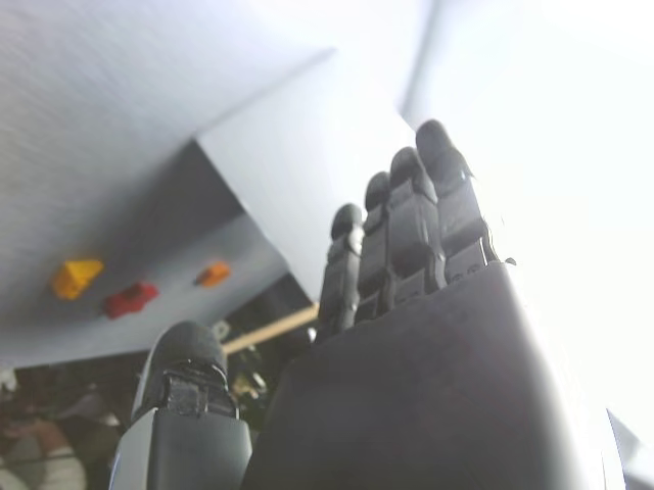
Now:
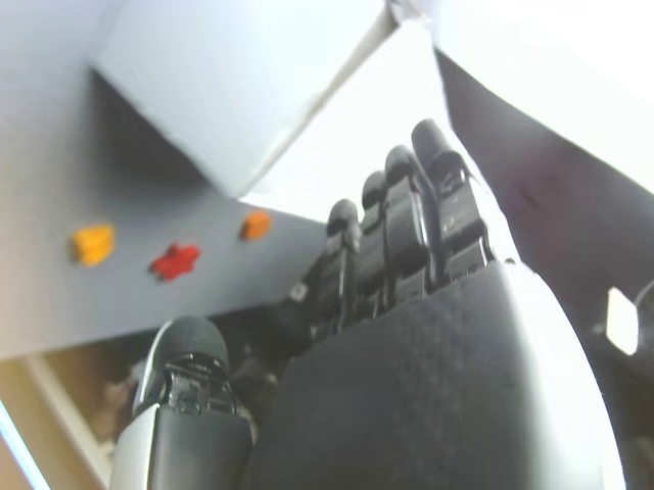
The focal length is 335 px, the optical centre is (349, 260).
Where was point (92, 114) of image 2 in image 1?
[161, 173]
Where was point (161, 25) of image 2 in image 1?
[277, 145]
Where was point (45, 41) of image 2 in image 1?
[171, 118]
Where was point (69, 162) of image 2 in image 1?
[114, 205]
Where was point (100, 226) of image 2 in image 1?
[93, 260]
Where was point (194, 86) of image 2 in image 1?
[299, 205]
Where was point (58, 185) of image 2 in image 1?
[89, 221]
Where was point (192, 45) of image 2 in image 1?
[303, 174]
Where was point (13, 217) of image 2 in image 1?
[27, 242]
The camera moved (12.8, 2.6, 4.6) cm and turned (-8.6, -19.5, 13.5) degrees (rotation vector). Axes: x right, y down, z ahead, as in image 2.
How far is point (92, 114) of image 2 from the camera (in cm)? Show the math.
Same point in image 1: (161, 173)
Lens distortion: small
Without the rotation = (161, 173) rotated by (8.6, 19.5, -13.5) degrees = (267, 162)
Shift in x = 267 - 92 = 175 px
Pixels from centre = 267 - 349 = -82 px
Depth = (focal length · move right - pixels from centre · move ahead) / shift = (335 · 12.8 - (-82) · 4.6) / 175 = (4288 - (-377.2)) / 175 = 4665.2 / 175 = 26.7 cm
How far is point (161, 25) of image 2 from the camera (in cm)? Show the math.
Same point in image 1: (277, 145)
Lens distortion: small
Without the rotation = (277, 145) rotated by (8.6, 19.5, -13.5) degrees = (359, 97)
Shift in x = 359 - 161 = 198 px
Pixels from centre = 359 - 349 = 10 px
Depth = (focal length · move right - pixels from centre · move ahead) / shift = (335 · 12.8 - 10 · 4.6) / 198 = (4288 - 46) / 198 = 4242 / 198 = 21.4 cm
